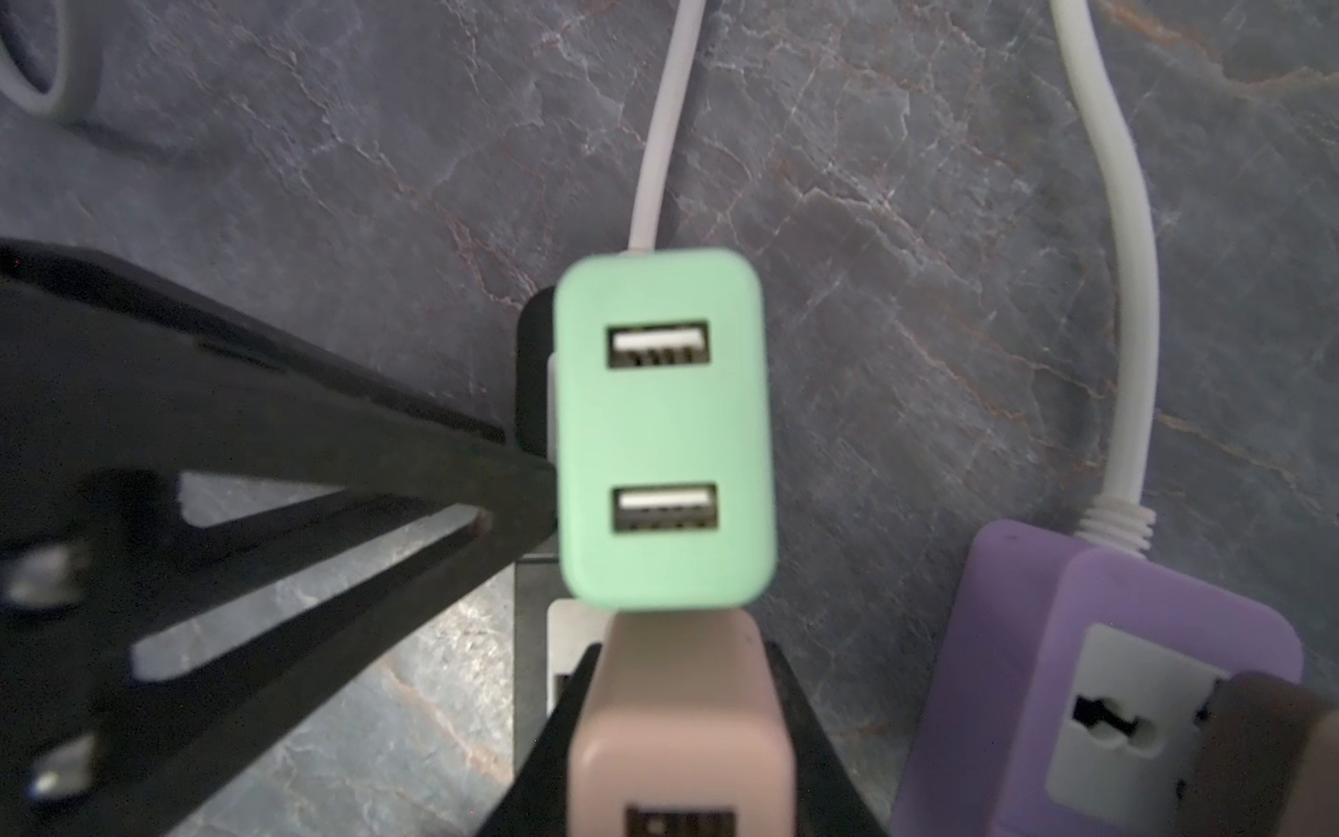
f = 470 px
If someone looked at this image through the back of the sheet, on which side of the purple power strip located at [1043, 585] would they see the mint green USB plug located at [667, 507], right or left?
right
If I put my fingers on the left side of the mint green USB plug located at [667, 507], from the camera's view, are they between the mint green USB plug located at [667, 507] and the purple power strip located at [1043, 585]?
no
